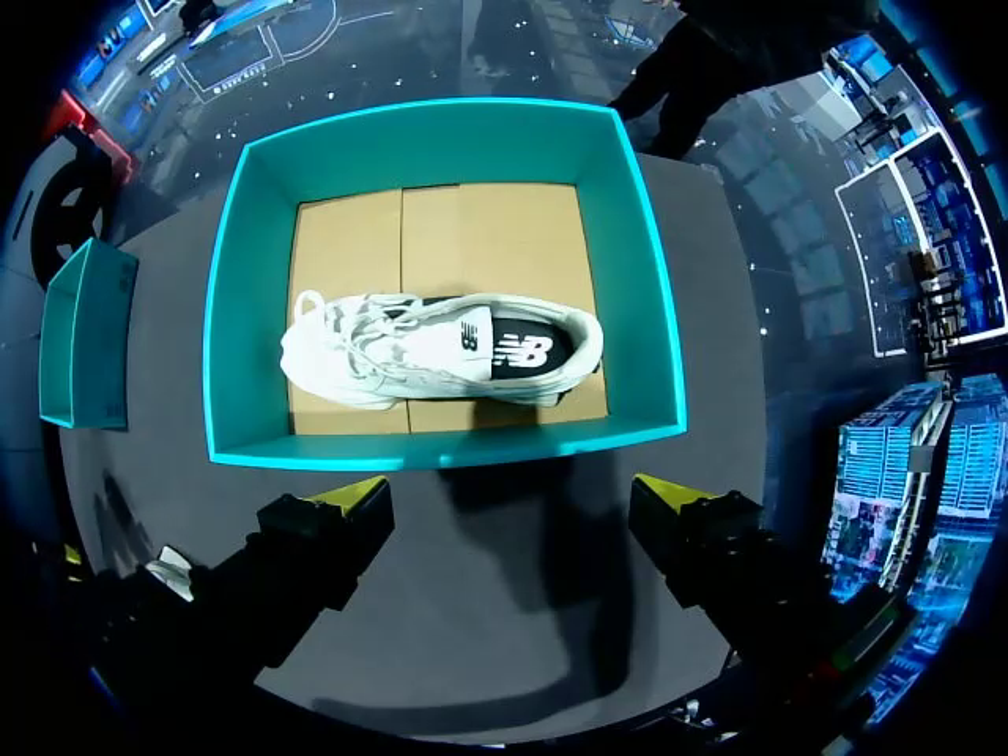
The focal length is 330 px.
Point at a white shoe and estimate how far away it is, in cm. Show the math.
Pixel: (441, 347)
Opposite edges: (441, 399), (443, 298)
Apparent size = sqrt((443 - 441)**2 + (399 - 298)**2) = 101 px
Actual size ~ 7.6 cm
Depth = focal length * actual size / apparent size = 330 * 7.6 / 101 = 24.8 cm
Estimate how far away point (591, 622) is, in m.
0.331
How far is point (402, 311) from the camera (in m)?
0.255
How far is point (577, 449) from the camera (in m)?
0.207
